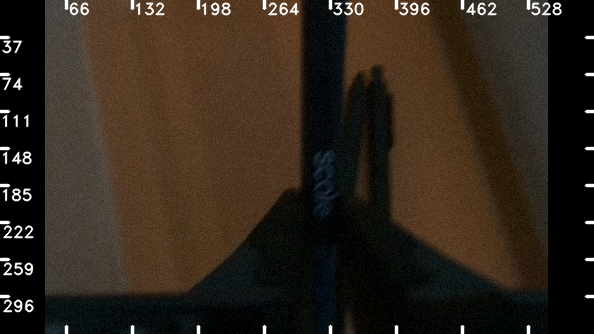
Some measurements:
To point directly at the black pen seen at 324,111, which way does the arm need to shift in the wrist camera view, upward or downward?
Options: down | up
up
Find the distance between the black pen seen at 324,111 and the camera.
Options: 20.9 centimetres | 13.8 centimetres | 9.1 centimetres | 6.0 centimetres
9.1 centimetres
